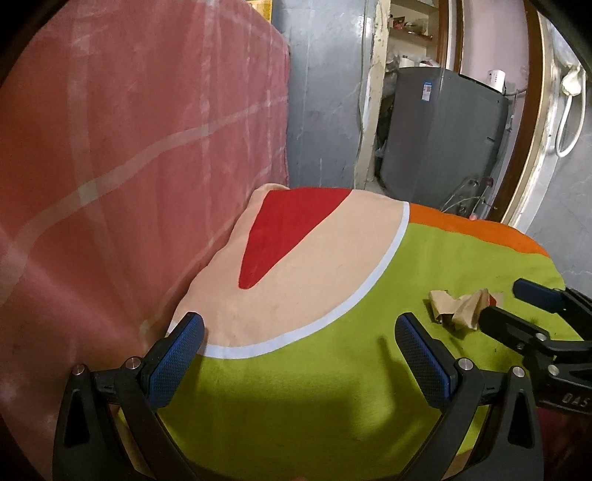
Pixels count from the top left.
### Quick one: depth of the surface at [366, 242]?
0.191 m.

### Say the depth of the surface at [122, 177].
0.078 m.

### distance camera the surface at [397, 67]
1.115 m.

### How far does the surface at [266, 359] lie from the point of view of this shot?
0.107 m.

### So how far away from us is the surface at [488, 197] in this picture?
0.793 m.

